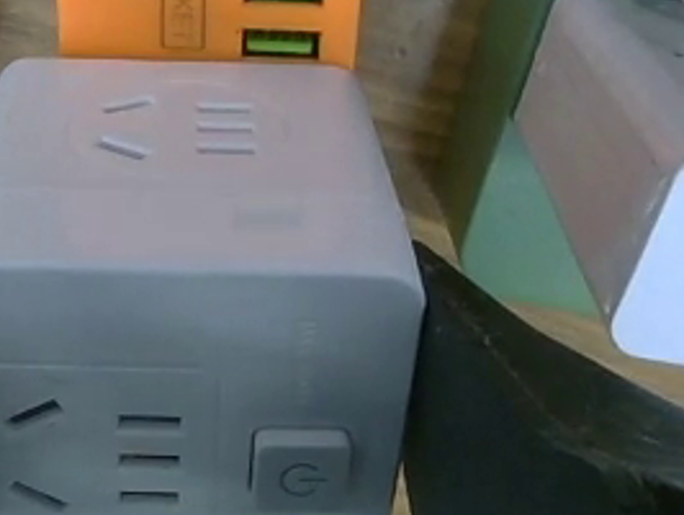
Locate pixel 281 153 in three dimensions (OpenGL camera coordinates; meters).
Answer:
(-0.008, 0.014, -0.133)

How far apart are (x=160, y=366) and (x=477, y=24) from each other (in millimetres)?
102

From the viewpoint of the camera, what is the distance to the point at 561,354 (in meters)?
0.105

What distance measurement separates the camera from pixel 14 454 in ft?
0.396

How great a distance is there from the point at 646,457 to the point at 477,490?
2.8cm

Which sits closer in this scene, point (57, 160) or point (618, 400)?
point (618, 400)

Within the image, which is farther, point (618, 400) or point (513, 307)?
point (513, 307)

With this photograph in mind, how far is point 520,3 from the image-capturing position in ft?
0.552

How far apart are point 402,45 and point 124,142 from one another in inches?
2.99

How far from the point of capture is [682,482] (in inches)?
2.73

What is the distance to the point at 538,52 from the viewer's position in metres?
0.160

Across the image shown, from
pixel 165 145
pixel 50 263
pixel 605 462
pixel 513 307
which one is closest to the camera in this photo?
pixel 605 462

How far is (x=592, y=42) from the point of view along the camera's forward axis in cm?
14.1

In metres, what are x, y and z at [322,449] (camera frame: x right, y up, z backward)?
(-0.003, -0.022, -0.124)

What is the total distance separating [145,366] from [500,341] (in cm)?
4.0

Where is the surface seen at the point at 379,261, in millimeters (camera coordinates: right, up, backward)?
(4, 0, -118)

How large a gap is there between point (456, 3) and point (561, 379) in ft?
0.345

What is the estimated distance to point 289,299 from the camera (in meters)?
0.114

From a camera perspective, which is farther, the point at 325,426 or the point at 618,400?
the point at 325,426

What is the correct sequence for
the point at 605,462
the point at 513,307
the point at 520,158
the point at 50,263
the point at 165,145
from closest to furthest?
the point at 605,462, the point at 50,263, the point at 165,145, the point at 520,158, the point at 513,307

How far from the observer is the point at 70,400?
0.386ft

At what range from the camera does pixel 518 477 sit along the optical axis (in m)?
0.090

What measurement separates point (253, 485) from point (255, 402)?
12 mm
